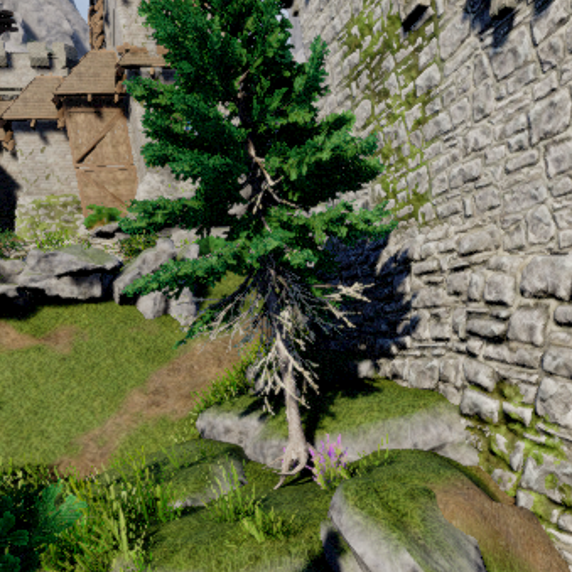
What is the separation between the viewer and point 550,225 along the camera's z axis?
811cm

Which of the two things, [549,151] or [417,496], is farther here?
[549,151]

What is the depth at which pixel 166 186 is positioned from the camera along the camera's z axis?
2742 cm

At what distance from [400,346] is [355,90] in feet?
20.7

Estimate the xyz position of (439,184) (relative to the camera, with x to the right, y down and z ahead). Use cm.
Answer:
(298, -189, 1062)

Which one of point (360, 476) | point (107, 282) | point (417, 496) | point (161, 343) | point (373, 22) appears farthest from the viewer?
point (107, 282)

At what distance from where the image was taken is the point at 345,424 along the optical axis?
32.0 ft

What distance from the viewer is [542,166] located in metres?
8.19

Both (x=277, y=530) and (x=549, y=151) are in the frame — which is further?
(x=549, y=151)

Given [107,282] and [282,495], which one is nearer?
[282,495]

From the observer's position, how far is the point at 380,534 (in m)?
5.47

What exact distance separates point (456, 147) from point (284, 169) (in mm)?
3208

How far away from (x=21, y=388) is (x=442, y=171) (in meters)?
12.6

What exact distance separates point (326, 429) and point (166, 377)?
7482 mm

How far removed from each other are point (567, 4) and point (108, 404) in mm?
13339

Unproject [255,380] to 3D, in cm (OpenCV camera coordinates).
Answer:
(-72, 234, 1289)

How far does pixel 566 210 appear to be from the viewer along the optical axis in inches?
308

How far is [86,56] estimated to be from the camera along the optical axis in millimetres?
31699

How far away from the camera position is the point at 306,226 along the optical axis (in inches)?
371

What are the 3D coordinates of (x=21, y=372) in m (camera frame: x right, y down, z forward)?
(-7.69, 2.59, 15.84)

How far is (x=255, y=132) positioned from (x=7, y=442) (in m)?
9.98

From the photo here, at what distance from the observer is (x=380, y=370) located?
1183 centimetres

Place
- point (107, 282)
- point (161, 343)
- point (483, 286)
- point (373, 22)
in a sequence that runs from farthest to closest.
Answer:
point (107, 282)
point (161, 343)
point (373, 22)
point (483, 286)
